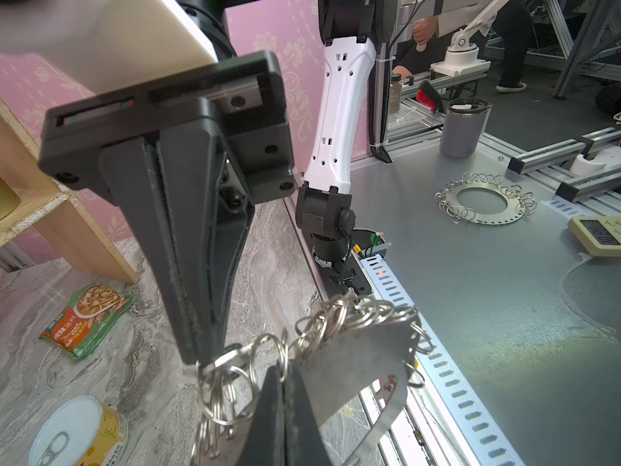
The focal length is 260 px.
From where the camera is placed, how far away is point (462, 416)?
0.32 metres

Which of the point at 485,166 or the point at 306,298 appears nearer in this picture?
the point at 306,298

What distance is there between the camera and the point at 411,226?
54.6 cm

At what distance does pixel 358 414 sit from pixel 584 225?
471 millimetres

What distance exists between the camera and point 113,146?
0.288 ft

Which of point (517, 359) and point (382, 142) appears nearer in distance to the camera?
point (517, 359)

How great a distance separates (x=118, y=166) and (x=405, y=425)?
372 millimetres

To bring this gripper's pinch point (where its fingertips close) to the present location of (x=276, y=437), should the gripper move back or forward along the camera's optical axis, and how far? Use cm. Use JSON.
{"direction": "back", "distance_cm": 3.0}

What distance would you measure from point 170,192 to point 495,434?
1.298 feet

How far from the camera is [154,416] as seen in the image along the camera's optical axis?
338mm

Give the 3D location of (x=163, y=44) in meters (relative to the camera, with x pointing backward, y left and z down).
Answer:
(-0.089, 0.054, -0.065)

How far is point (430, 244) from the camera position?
1.659 feet

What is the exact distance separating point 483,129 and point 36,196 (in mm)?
891

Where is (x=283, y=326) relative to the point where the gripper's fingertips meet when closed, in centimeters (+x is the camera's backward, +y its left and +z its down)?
(-32.4, 3.5, 9.0)

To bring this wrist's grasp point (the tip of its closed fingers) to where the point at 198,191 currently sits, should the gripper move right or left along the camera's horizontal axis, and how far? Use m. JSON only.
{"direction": "left", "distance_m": 0.029}

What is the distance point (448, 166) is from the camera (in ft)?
2.22

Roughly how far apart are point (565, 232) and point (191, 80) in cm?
62.6

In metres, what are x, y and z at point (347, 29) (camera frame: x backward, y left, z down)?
(-0.354, -0.048, -0.256)

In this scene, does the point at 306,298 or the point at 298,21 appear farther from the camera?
the point at 298,21

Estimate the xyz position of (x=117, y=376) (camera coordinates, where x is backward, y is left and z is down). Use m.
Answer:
(-0.379, 0.298, 0.208)

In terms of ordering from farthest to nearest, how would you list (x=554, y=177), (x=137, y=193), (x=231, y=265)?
1. (x=554, y=177)
2. (x=231, y=265)
3. (x=137, y=193)

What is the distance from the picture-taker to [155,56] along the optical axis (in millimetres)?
92

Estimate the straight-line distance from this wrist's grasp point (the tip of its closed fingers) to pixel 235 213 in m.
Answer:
0.07

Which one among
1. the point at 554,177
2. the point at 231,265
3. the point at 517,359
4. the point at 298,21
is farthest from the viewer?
the point at 554,177

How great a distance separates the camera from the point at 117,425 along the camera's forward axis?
12.26 inches

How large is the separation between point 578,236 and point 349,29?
0.48 m
